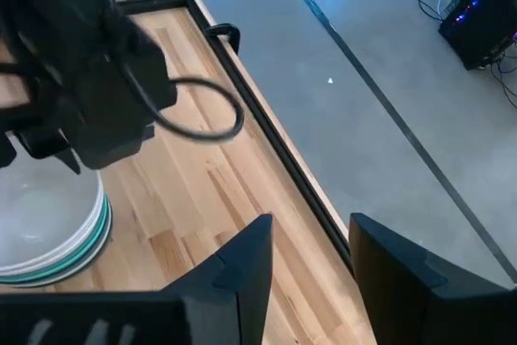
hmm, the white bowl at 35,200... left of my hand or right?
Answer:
left
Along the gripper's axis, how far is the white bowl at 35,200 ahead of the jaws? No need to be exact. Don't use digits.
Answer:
two hundred twenty-eight millimetres
